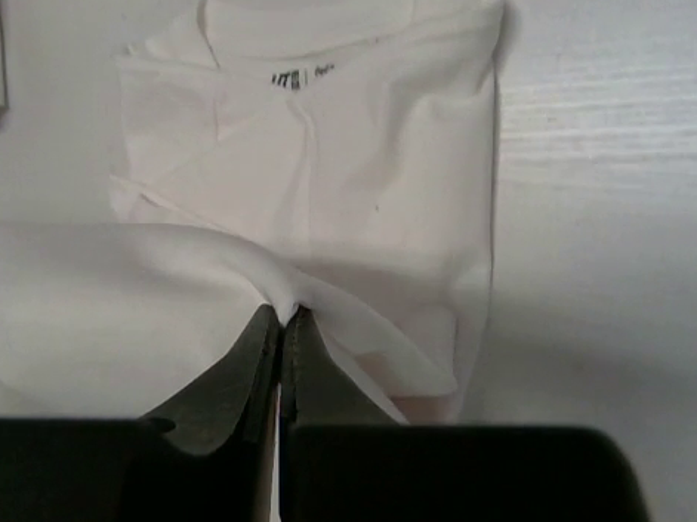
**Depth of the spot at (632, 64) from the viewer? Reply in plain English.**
I'd say 259 mm.

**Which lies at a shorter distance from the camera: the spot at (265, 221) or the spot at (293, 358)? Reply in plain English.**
The spot at (293, 358) is nearer.

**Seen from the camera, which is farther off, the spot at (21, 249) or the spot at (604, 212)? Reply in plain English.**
The spot at (604, 212) is farther.

